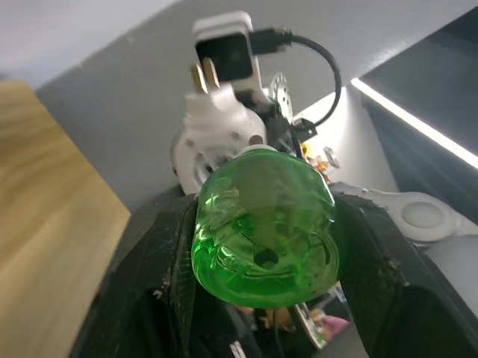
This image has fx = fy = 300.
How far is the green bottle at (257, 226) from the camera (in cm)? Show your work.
True size ~ 3.7 cm
Edges: (196, 226), (329, 226)
Size in pixels = 329 - 196 = 133 px
Distance = focal length * true size / size in pixels = 300 * 3.7 / 133 = 8.3 cm
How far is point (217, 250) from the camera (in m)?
0.083
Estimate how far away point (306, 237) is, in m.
0.080
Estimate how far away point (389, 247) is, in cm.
6.5
